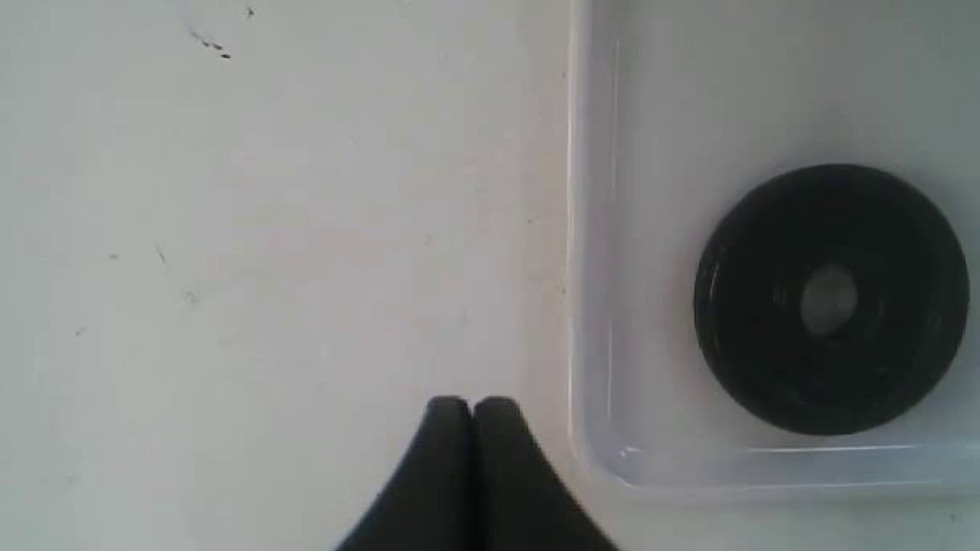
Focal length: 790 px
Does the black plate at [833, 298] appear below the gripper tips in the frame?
no
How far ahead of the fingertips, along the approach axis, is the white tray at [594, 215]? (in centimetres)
15.8
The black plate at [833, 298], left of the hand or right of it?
right
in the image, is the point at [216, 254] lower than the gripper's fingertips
no
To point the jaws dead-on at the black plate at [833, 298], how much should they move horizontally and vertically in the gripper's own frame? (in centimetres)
right: 12.3, down: 3.9
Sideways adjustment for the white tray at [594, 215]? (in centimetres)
right: 4.5
